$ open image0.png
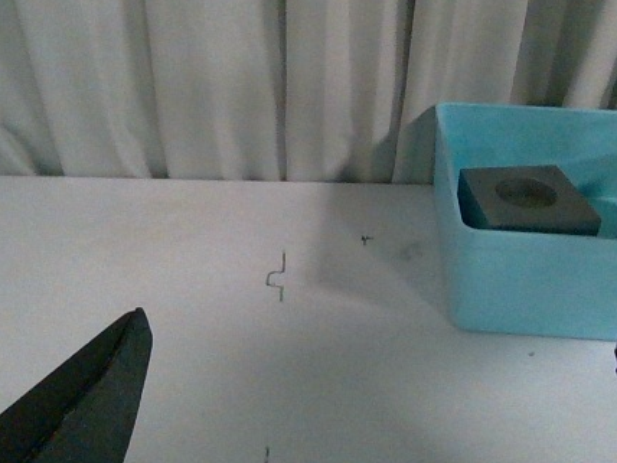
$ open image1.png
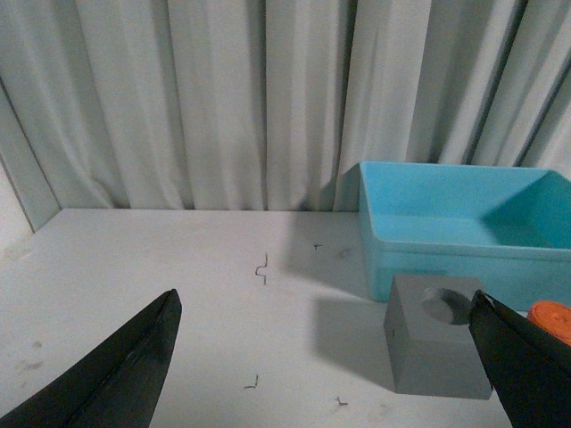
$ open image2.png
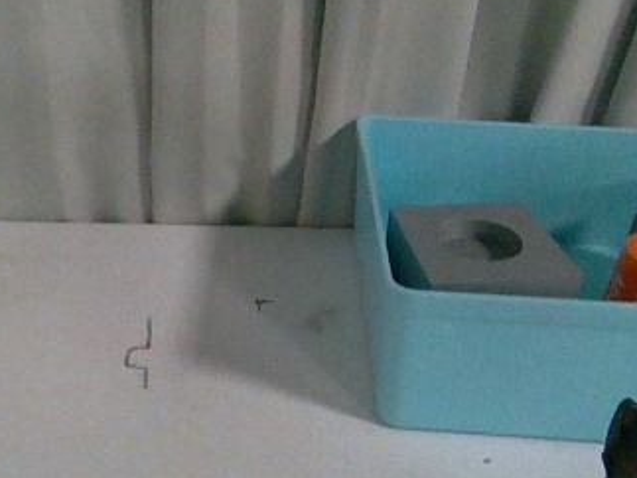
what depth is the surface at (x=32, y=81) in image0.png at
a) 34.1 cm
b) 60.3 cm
b
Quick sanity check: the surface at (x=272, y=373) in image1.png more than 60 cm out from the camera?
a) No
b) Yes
a
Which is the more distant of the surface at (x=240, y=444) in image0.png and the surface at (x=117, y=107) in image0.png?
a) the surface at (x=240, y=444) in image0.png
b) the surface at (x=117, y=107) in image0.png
b
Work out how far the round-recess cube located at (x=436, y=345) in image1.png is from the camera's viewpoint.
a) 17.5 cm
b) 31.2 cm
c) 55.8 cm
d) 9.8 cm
b
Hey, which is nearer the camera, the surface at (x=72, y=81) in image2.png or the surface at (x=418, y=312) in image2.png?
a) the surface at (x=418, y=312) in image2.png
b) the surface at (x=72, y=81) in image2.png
a
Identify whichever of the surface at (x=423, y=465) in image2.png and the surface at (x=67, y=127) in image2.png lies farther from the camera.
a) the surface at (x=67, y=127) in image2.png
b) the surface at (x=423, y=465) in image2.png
a
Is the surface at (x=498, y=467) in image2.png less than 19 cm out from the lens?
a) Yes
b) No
b
